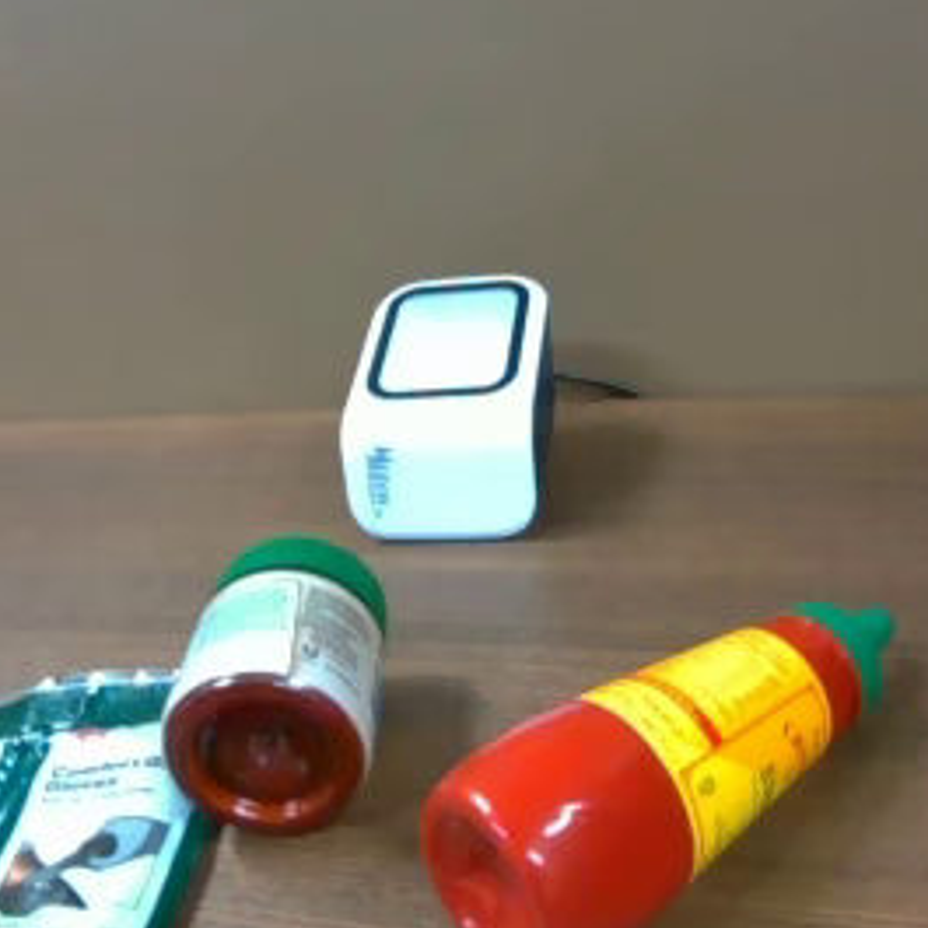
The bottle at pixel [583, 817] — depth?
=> The depth is 27.6 cm.
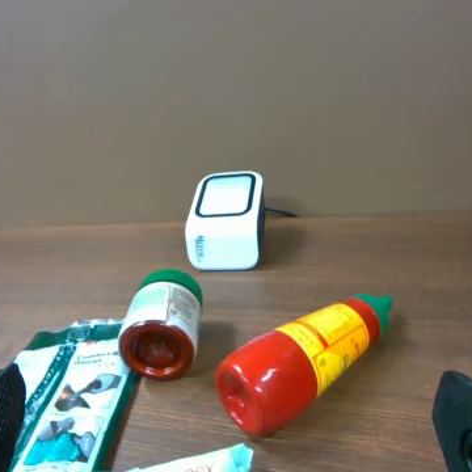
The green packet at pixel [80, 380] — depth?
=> The depth is 35.7 cm.
